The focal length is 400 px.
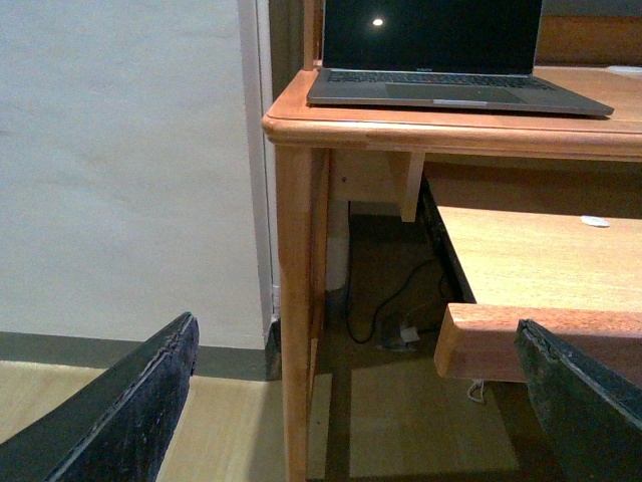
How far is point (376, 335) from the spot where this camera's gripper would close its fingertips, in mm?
1120

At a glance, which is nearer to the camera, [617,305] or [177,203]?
[617,305]

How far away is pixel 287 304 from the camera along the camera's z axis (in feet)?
1.62

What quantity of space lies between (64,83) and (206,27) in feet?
0.84

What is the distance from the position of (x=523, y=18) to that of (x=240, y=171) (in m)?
0.48

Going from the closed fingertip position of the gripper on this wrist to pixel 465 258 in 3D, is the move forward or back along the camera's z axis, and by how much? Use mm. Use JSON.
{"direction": "forward", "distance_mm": 212}

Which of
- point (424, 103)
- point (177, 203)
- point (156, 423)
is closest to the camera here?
point (156, 423)

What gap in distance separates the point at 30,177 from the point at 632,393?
2.963 ft

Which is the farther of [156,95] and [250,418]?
[250,418]

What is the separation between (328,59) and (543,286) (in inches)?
16.93

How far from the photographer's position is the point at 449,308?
0.773 ft

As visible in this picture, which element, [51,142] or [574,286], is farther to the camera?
[51,142]

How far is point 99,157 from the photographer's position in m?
0.71

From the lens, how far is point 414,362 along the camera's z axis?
3.613 ft

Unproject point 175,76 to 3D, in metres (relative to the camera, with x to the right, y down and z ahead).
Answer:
(-0.230, -0.268, 0.628)

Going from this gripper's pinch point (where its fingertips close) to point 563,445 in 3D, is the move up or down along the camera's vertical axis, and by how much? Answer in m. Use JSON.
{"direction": "down", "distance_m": 0.021}

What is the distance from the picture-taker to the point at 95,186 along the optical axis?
2.422 feet

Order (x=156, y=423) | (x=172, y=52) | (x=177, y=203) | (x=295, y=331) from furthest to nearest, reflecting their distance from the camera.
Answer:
(x=177, y=203), (x=172, y=52), (x=295, y=331), (x=156, y=423)

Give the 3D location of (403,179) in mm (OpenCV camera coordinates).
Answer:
(86, -70, 413)

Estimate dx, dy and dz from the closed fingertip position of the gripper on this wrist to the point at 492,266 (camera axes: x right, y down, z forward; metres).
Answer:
(0.122, -0.006, 0.204)

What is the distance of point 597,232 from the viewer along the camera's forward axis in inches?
14.10

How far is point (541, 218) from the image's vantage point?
379 mm

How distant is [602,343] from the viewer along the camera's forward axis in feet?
0.73

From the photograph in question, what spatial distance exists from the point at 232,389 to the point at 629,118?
94.6 cm

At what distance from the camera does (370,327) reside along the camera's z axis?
3.979 ft

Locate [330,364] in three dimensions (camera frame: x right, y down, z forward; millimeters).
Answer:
(27, 318, 1088)

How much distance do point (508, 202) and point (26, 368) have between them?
47.92 inches
